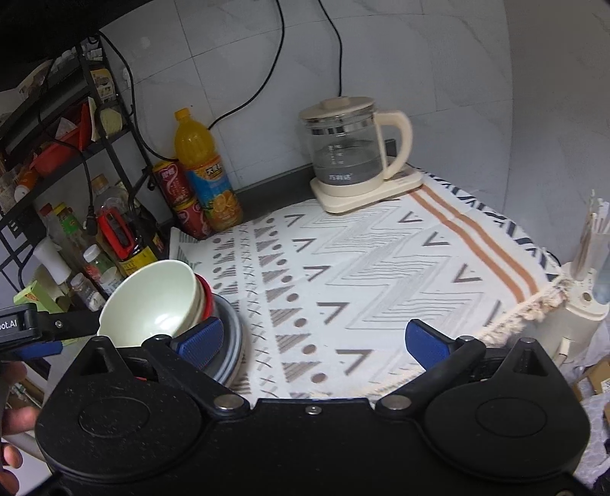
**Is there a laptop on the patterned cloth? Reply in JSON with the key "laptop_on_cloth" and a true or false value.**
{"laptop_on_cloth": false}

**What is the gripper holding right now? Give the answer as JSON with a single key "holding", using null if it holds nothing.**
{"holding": null}

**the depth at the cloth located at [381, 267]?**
420 mm.

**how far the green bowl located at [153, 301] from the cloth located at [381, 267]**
332 mm.

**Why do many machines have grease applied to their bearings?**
Grease reduces friction and wear between the moving parts.

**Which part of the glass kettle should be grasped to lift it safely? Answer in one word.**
Handle

